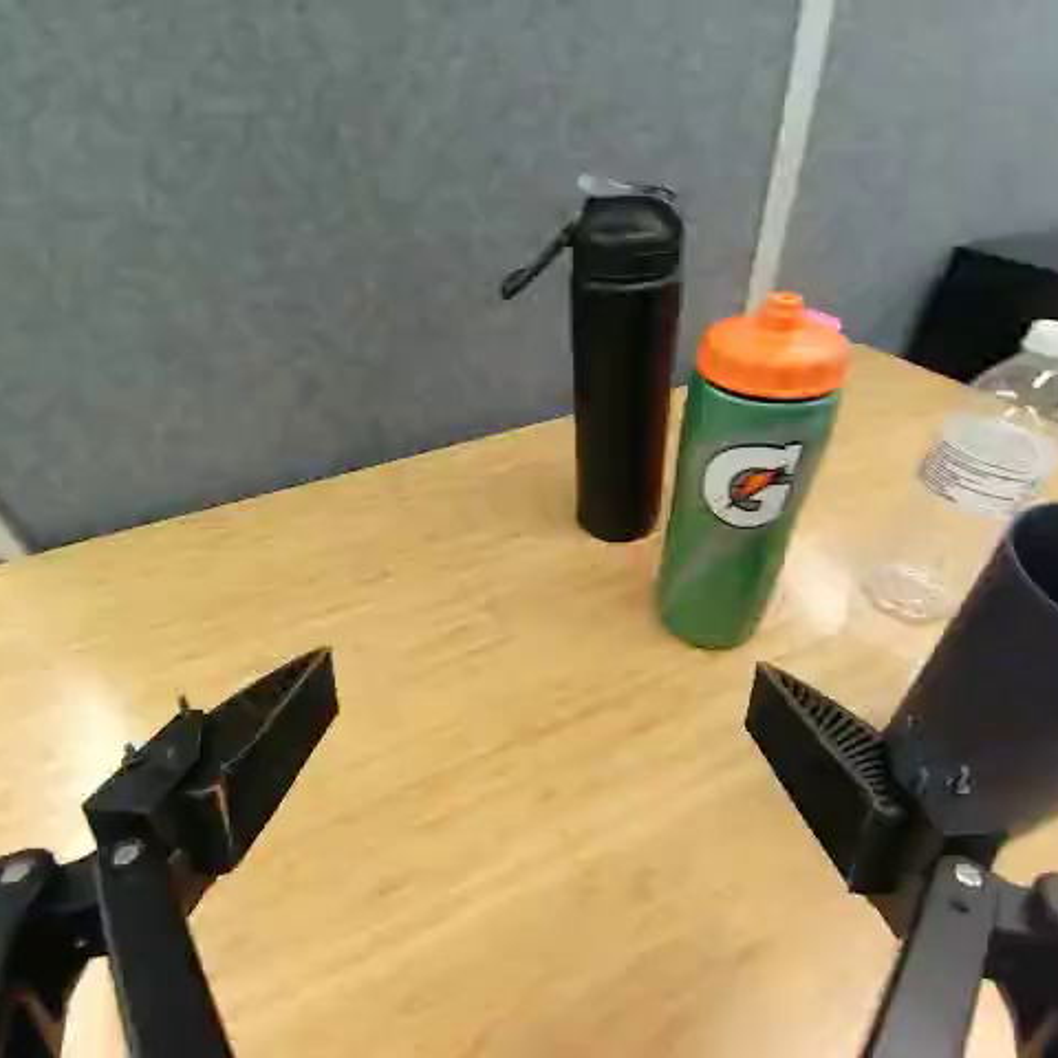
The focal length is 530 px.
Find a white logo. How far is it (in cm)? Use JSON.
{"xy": [748, 479], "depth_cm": 27.3}
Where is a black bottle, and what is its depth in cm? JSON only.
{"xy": [624, 236], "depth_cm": 30.7}
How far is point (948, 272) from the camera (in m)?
0.794
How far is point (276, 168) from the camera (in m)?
0.411
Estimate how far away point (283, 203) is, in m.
0.425
